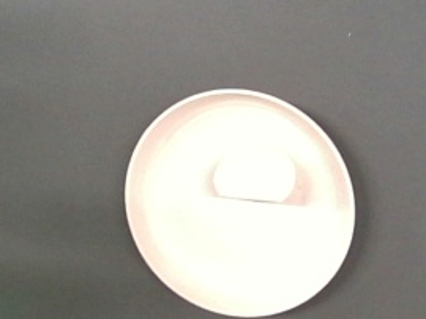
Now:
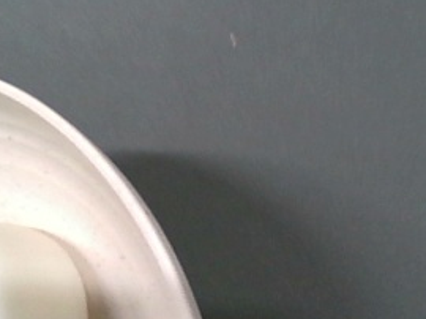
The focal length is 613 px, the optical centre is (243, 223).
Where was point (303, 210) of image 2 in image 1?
[370, 123]
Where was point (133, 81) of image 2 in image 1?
[291, 53]
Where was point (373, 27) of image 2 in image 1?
[413, 40]
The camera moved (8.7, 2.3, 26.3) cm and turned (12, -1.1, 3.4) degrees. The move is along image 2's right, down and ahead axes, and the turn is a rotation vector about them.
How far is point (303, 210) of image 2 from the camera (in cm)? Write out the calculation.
Match in image 1: (370, 123)
Lens distortion: small
Corrected for the turn = (370, 123) rotated by (-12, 1.1, -3.4) degrees = (378, 244)
Parallax in x = 378 - 303 = 75 px
Pixels from centre = 378 - 243 = 135 px
Depth = (focal length * move right - pixels from centre * move ahead) / parallax = (613 * 8.7 - 135 * 26.3) / 75 = (5333.1 - 3550.5) / 75 = 1782.6 / 75 = 23.8 cm
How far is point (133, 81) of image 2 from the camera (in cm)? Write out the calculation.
Match in image 1: (291, 53)
Lens distortion: small
Corrected for the turn = (291, 53) rotated by (-12, 1.1, -3.4) degrees = (295, 183)
Parallax in x = 295 - 133 = 162 px
Pixels from centre = 295 - 243 = 52 px
Depth = (focal length * move right - pixels from centre * move ahead) / parallax = (613 * 8.7 - 52 * 26.3) / 162 = (5333.1 - 1367.6) / 162 = 3965.5 / 162 = 24.5 cm
